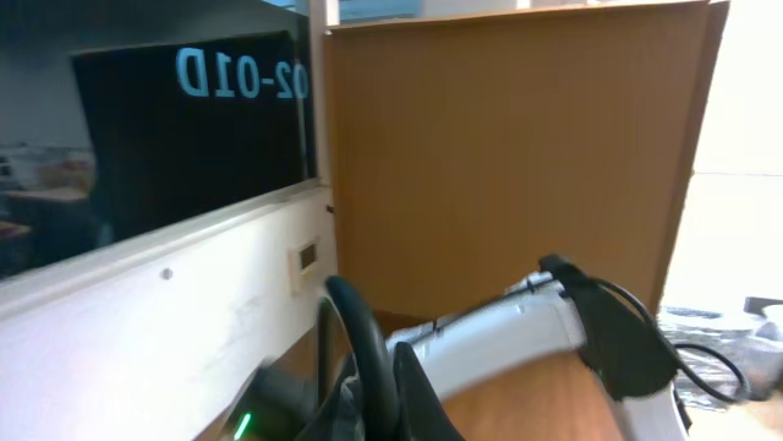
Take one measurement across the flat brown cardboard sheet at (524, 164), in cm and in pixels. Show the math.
Physical span ≈ 83.5 cm
Opposite edges: (335, 177), (692, 154)
Span in the image = √((692 − 335)² + (177 − 154)²) = 358 px
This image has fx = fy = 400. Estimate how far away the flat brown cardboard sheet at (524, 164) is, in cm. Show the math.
Distance = focal length × physical span ÷ span in the image = 400 × 83.5 ÷ 358 = 93.3 cm
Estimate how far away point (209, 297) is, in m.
0.739
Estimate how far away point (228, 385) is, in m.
0.805
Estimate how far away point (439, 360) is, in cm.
33.9
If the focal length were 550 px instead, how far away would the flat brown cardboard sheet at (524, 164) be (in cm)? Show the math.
Distance = focal length × physical span ÷ span in the image = 550 × 83.5 ÷ 358 = 128.3 cm
